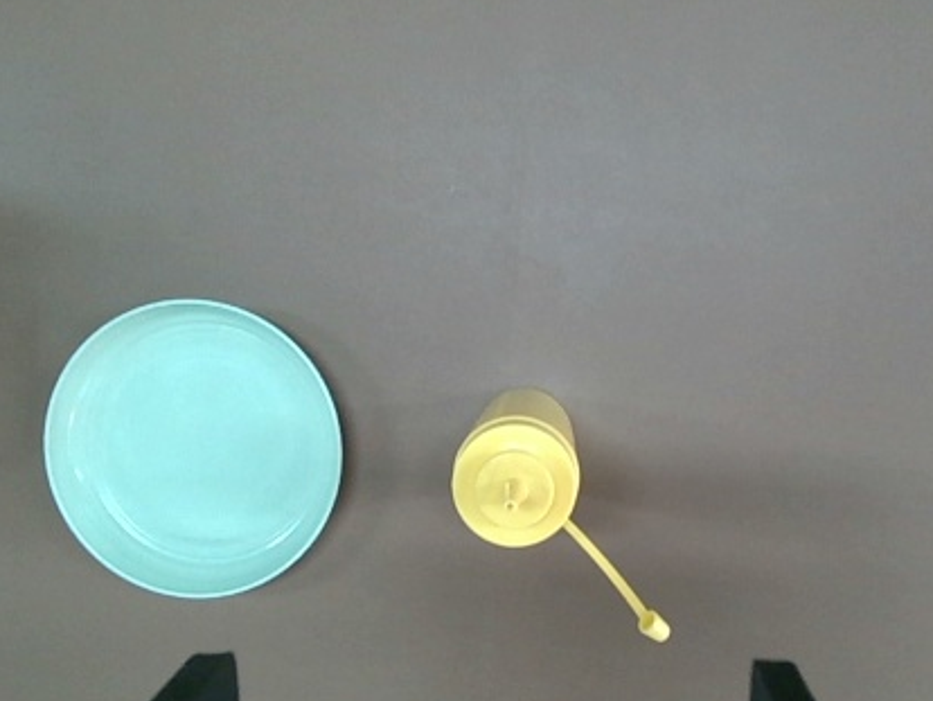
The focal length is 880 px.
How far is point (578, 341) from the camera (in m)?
0.584
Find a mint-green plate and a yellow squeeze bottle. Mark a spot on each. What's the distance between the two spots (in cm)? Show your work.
Mint-green plate: at (190, 429), depth ≈ 58.8 cm
Yellow squeeze bottle: at (517, 467), depth ≈ 42.0 cm
Gap in the image plane ≈ 22.9 cm
Depth gap = 58.8 − 42.0 = 16.8 cm
Straight-line distance = √(gap in the image plane² + depth gap²) = √(22.9² + 16.8²) = 28.4 cm
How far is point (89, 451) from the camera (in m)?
0.582
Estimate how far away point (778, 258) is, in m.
0.576
